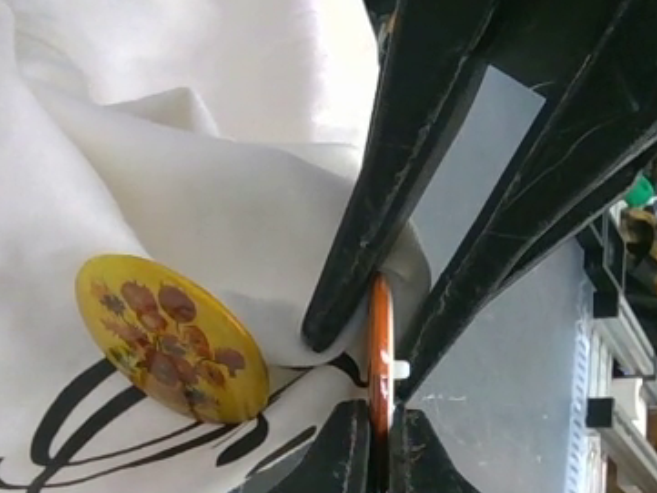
distance from camera to the surface at (339, 108)? No need to be exact. 16 inches
Which one is deeper in the image, the surface at (148, 297) or the surface at (428, 160)? the surface at (148, 297)
The surface at (428, 160) and the surface at (339, 108): distance? No need to be exact. 11 inches
For the log: distance between the surface at (654, 319) and the surface at (184, 390)? No need to be exact. 49 inches
In terms of distance from the camera, does the surface at (654, 319) exceed the surface at (73, 221)? Write 1 for yes and 0 for no. 1
I'd like the distance from the camera to the surface at (184, 390). No need to be exact. 6 inches
20 inches — is the surface at (6, 171) closer than that to the camera? Write 1 for yes and 0 for no. 1
